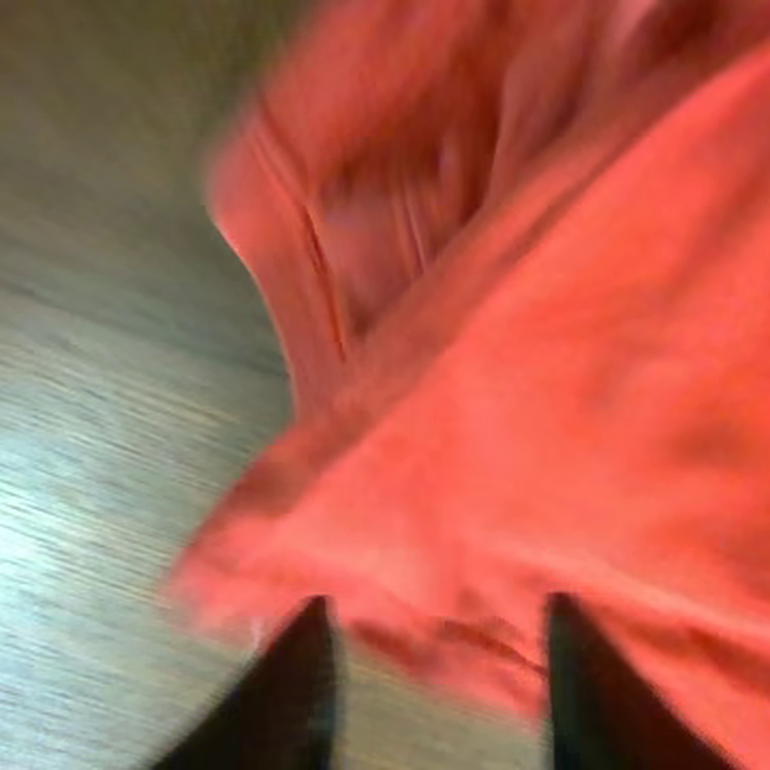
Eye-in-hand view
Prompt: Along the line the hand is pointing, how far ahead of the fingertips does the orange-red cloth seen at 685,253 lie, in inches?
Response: Approximately 3.1 in.

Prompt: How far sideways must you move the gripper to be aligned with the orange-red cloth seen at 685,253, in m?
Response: Estimate: 0.053 m right.

